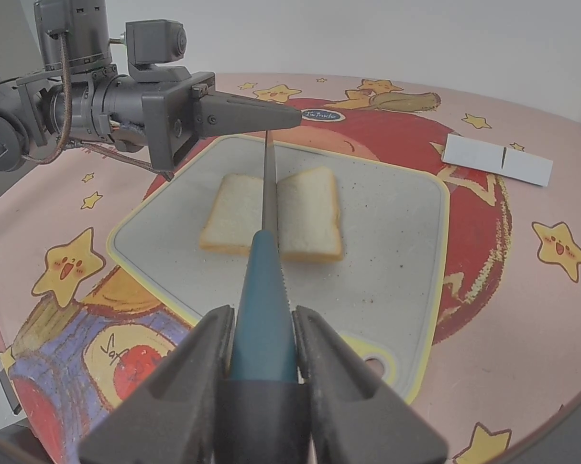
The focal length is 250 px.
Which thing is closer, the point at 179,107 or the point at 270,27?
the point at 179,107

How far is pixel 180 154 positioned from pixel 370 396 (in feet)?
0.513

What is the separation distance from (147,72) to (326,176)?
0.163 m

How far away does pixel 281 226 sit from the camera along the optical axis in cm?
18.1

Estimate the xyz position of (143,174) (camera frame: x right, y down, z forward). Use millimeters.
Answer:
(-175, -63, 258)

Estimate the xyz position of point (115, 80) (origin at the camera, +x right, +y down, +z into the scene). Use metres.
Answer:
(-0.127, -0.105, 0.131)

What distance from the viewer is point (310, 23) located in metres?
0.345

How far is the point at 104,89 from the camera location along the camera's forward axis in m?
0.126

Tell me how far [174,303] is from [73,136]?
0.507 feet

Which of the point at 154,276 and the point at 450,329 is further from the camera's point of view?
the point at 154,276

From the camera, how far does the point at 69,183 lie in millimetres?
265

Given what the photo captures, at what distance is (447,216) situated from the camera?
184 millimetres

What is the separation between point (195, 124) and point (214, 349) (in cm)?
14.8

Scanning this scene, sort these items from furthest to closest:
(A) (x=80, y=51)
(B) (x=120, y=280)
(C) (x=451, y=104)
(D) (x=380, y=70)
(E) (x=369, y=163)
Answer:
(D) (x=380, y=70) → (C) (x=451, y=104) → (E) (x=369, y=163) → (B) (x=120, y=280) → (A) (x=80, y=51)

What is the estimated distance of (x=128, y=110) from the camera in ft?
0.431

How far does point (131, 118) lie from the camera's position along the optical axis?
135 millimetres

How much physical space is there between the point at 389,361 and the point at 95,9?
0.959ft

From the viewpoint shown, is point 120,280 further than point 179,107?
Yes

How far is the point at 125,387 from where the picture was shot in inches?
4.98

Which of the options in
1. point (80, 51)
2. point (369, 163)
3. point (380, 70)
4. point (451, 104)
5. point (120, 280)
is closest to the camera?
point (80, 51)

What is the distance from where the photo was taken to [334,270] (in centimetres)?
16.8

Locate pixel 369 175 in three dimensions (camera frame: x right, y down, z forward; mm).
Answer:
(74, -50, 222)

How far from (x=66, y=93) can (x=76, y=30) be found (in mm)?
45
